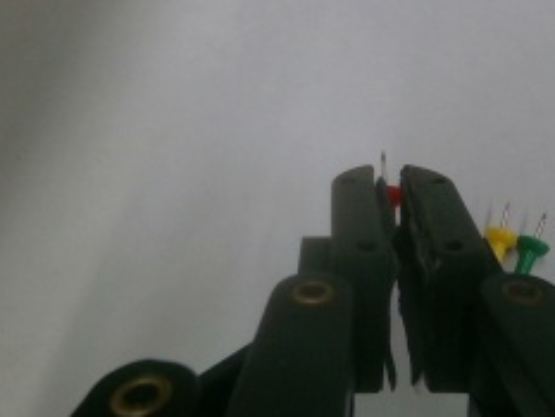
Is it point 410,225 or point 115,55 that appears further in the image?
point 115,55

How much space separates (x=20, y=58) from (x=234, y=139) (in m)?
0.07

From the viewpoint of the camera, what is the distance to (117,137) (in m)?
0.16

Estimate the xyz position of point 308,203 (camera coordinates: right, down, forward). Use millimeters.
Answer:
(9, -2, 150)

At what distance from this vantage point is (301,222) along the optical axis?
0.486 feet

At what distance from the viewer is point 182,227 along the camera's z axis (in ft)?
0.49

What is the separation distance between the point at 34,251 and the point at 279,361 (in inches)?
4.28

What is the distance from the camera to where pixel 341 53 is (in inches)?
6.61

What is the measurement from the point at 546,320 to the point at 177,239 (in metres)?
0.10

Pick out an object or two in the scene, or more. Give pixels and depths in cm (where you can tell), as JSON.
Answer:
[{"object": "yellow pin", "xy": [501, 239]}, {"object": "red pin", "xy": [391, 189]}, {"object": "green pin", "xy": [534, 251], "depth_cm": 13.7}]

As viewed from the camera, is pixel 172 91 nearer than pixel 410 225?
No

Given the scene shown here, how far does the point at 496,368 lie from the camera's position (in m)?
0.07

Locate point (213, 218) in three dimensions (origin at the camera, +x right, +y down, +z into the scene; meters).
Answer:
(-0.018, 0.002, 0.150)

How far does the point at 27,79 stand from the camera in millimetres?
167

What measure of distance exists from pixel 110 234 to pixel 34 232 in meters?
0.02

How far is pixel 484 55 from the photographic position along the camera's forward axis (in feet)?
0.55

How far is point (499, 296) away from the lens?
0.228ft

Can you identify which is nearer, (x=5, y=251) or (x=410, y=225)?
(x=410, y=225)
